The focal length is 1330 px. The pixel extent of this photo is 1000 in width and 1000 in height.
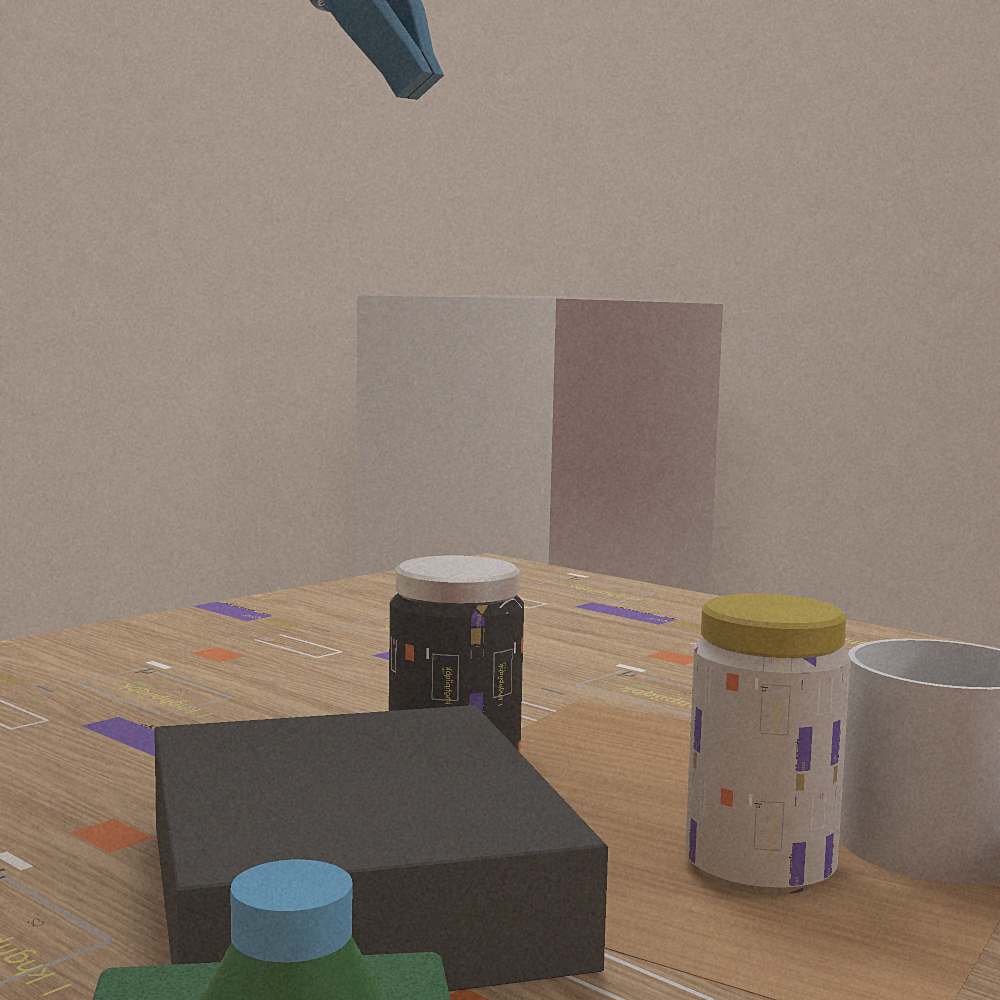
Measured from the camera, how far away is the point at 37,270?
296.2 cm

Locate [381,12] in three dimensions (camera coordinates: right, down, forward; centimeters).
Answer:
(-6.4, -26.5, 72.1)

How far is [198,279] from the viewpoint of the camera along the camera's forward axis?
298.9 cm

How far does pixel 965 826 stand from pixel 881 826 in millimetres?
36

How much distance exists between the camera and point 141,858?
23.39 inches

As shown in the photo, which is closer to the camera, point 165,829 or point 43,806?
point 165,829

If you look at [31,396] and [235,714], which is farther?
[31,396]

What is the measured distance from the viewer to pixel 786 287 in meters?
3.08

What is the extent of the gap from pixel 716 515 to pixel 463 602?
8.250 ft

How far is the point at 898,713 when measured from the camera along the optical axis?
58.8 centimetres

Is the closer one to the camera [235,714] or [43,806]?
[43,806]

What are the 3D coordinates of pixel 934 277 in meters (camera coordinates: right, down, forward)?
(1.016, -0.520, 3.105)

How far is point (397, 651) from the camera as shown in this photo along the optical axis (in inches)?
27.96

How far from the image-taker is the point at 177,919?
44.9cm

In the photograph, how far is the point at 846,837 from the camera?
62.2 cm

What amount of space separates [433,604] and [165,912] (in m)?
0.22

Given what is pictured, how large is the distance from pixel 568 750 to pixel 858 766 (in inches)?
7.50
